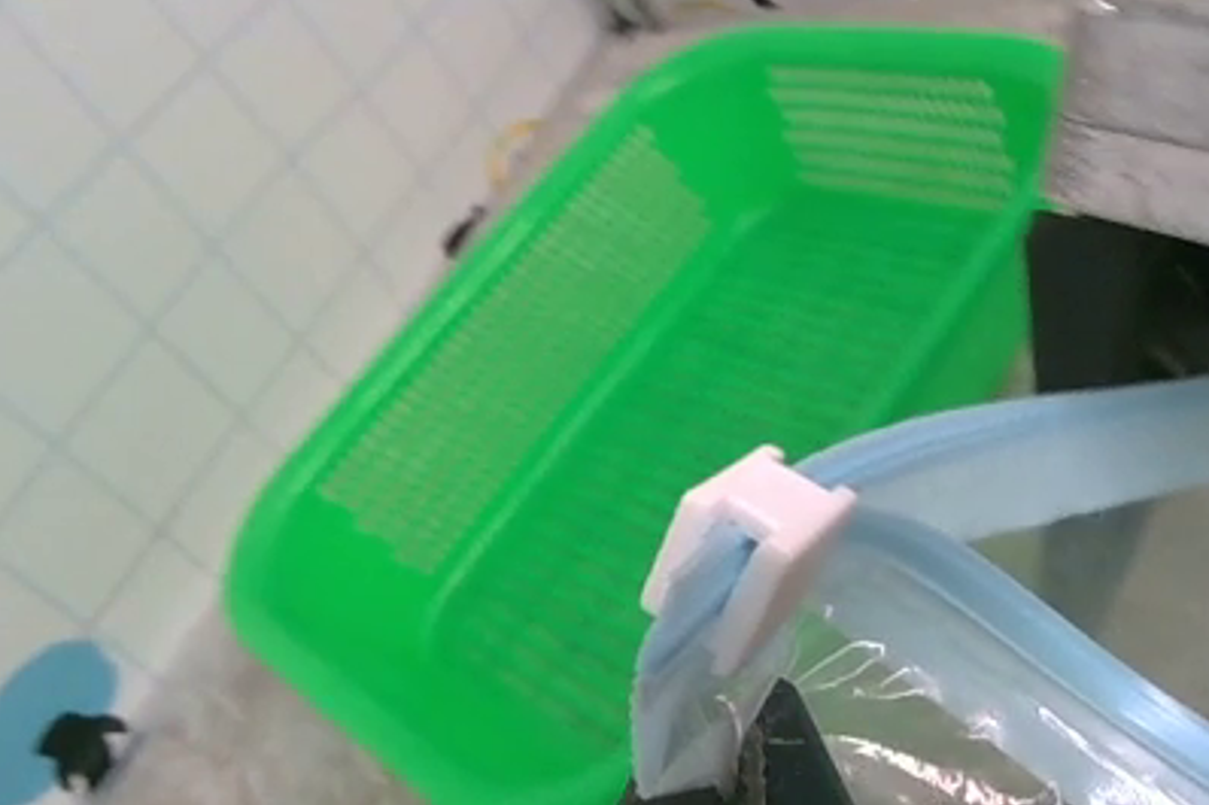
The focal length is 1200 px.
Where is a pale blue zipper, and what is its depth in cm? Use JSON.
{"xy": [1180, 438], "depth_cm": 13.1}
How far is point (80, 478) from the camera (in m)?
0.615
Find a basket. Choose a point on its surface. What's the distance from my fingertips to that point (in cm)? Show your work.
Where the fingertips would meet: pixel (736, 746), depth: about 9.6 cm
Basket: pixel (633, 393), depth: about 60.6 cm
Ahead = object depth - fingertip depth = 60.6 - 9.6 = 51.0 cm
Right of the fingertips: about -4.5 cm
Down from the fingertips: about -0.4 cm
Distance = sqrt(ahead^2 + right^2 + down^2) = sqrt(51.0^2 + (-4.5)^2 + (-0.4)^2) = 51.2 cm
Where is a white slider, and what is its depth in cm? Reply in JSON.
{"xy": [745, 524], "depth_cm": 8.2}
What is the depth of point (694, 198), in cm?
64.2
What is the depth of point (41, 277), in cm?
59.8
